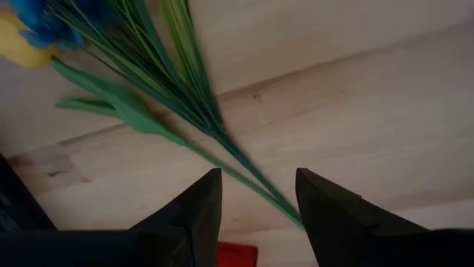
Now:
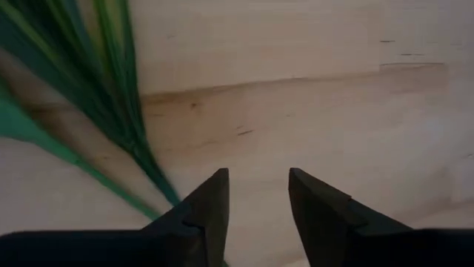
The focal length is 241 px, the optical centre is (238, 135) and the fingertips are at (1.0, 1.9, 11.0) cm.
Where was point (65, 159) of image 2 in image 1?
[178, 143]
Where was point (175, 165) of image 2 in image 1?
[246, 142]
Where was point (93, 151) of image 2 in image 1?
[193, 136]
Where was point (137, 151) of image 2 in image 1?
[218, 136]
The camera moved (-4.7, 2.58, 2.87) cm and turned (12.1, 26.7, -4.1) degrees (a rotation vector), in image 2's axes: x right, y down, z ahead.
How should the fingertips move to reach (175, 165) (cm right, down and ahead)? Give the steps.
Same point in image 1: (246, 142)
Lens distortion: small
Corrected for the turn = (246, 142) rotated by (-12.1, -26.7, 4.1) degrees = (122, 195)
Shift in x = 122 - 175 = -53 px
Pixels from centre = 122 - 238 = -116 px
Depth = (focal length * move right - pixels from centre * move ahead) / shift = (241 * (-4.7) - (-116) * 2.87) / (-53) = (-1132.7 - (-332.92)) / (-53) = -799.78 / (-53) = 15.1 cm
Right of the camera = (x - centre x) * depth / focal length = (175 - 238) * 15.1 / 241 = -3.9 cm
Down from the camera = (y - centre y) * depth / focal length = (165 - 135) * 15.1 / 241 = 1.9 cm
Offset = (right, down, depth) - fingertips = (-3.9, 1.9, 15.1) - (1.0, 1.9, 11.0) = (-4.9, 0.0, 4.1) cm
Would closing now pinch that exact spot? no
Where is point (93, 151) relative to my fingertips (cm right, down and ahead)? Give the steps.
Same point in image 1: (193, 136)
Lens distortion: small
Corrected for the turn = (193, 136) rotated by (-12.1, -26.7, 4.1) degrees = (49, 186)
Shift in x = 49 - 93 = -44 px
Pixels from centre = 49 - 238 = -189 px
Depth = (focal length * move right - pixels from centre * move ahead) / shift = (241 * (-4.7) - (-189) * 2.87) / (-44) = (-1132.7 - (-542.43)) / (-44) = -590.27 / (-44) = 13.4 cm
Right of the camera = (x - centre x) * depth / focal length = (93 - 238) * 13.4 / 241 = -8.1 cm
Down from the camera = (y - centre y) * depth / focal length = (151 - 135) * 13.4 / 241 = 0.9 cm
Offset = (right, down, depth) - fingertips = (-8.1, 0.9, 13.4) - (1.0, 1.9, 11.0) = (-9.1, -1.0, 2.4) cm
Would closing now pinch that exact spot? no
